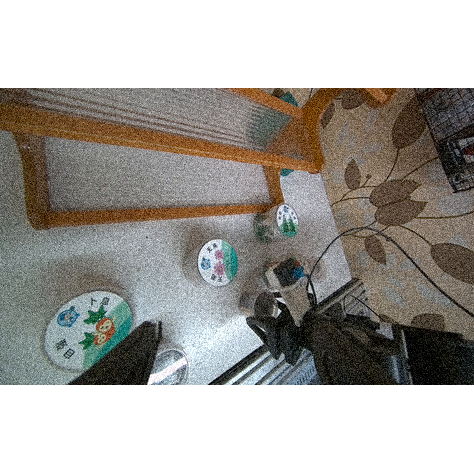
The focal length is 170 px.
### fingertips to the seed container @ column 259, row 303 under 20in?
Yes

